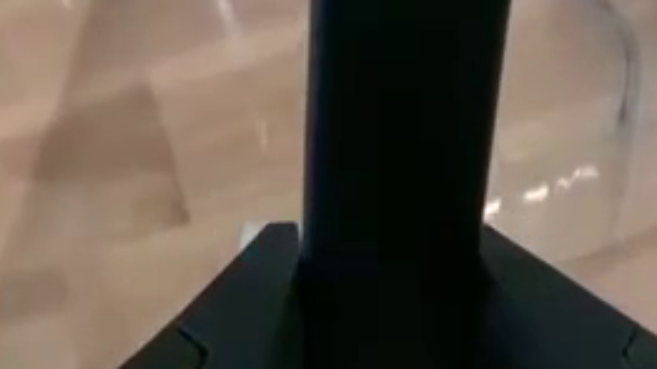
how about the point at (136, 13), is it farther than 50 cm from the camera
No.
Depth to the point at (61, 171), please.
The camera's distance to the point at (61, 171) comes out to 20.2 cm.
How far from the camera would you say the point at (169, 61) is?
Relative to the camera, the point at (169, 61) sits at a depth of 21.0 cm.
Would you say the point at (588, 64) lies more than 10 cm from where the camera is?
Yes.
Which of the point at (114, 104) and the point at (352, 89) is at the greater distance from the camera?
Of the point at (114, 104) and the point at (352, 89), the more remote from the camera is the point at (114, 104).
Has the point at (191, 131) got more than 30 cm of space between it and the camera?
No.
